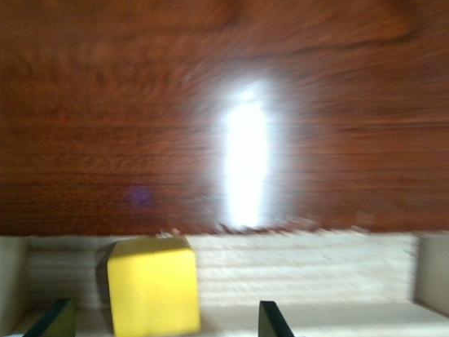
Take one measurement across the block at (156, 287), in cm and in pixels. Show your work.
Real size ~ 5.1 cm
Endpoints: (109, 291), (196, 284)
Size in pixels = sqrt((196 - 109)**2 + (291 - 284)**2) = 87 px
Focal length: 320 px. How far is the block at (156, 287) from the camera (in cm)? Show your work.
Depth = focal length * real size / size in pixels = 320 * 5.1 / 87 = 18.8 cm
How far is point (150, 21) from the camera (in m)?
0.135
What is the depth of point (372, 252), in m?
0.251
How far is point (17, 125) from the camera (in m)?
0.131
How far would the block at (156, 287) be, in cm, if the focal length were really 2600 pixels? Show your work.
Depth = focal length * real size / size in pixels = 2600 * 5.1 / 87 = 152.4 cm
